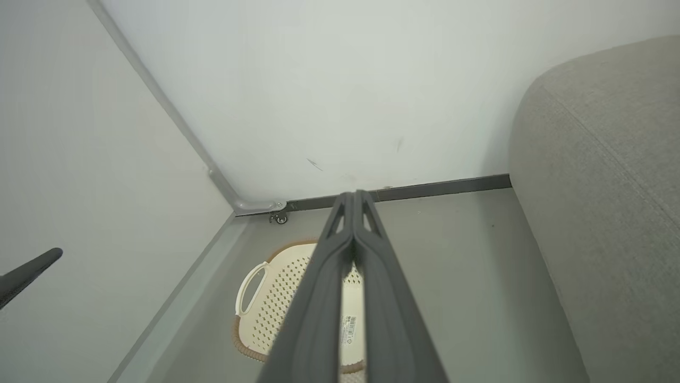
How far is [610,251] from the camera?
0.24 meters

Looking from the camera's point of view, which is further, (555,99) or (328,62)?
(328,62)

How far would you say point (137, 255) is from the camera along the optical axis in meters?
0.62

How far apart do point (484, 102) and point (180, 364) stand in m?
0.91

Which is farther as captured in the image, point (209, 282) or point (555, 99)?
point (209, 282)

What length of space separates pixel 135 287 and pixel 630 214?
858 millimetres

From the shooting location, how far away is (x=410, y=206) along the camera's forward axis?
0.75 m

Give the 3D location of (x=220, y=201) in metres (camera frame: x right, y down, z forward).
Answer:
(-0.387, 0.039, 0.863)

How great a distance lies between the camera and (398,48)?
1.695ft

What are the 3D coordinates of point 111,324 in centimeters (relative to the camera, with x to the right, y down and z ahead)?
(-49.7, 29.4, 55.4)

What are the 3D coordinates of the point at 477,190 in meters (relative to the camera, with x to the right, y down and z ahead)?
(0.371, 0.003, 0.704)

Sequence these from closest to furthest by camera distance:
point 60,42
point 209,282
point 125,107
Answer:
point 60,42, point 125,107, point 209,282

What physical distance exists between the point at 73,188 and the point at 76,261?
15.0 centimetres

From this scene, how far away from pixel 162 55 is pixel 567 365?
3.392 ft

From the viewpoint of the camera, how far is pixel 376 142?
2.211 feet

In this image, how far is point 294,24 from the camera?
0.53 m

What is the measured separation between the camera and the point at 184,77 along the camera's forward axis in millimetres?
676

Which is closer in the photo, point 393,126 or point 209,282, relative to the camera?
point 393,126

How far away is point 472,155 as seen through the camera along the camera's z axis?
2.081 feet

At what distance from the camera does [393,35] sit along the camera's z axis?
0.50 metres

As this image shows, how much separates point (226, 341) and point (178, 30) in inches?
28.97

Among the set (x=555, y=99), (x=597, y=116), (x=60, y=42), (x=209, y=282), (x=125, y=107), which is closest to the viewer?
(x=597, y=116)

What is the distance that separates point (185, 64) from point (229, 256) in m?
0.57
